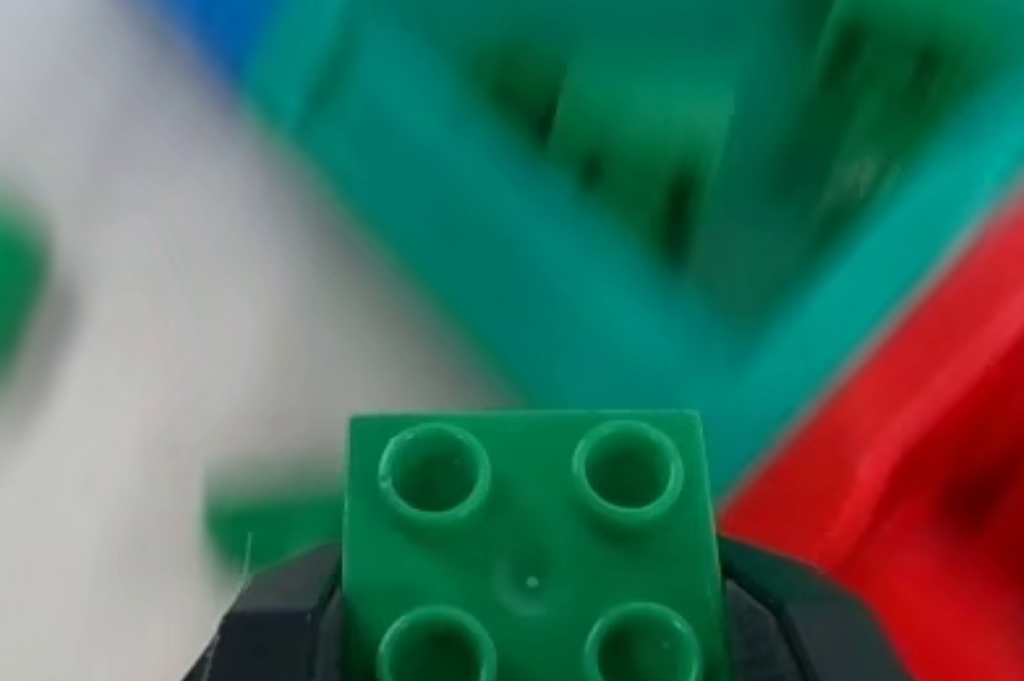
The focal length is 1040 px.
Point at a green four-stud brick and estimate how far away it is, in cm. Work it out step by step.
Position in the image: (536, 604)
Edge pixels: (345, 609), (721, 600)
Size in pixels = √((721 − 345)² + (609 − 600)²) = 376 px
Real size ≈ 3.2 cm
Depth = focal length × real size ÷ size in pixels = 1040 × 3.2 ÷ 376 = 8.9 cm
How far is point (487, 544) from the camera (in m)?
0.09
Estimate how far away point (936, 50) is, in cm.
21.7
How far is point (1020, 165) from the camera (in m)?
0.12
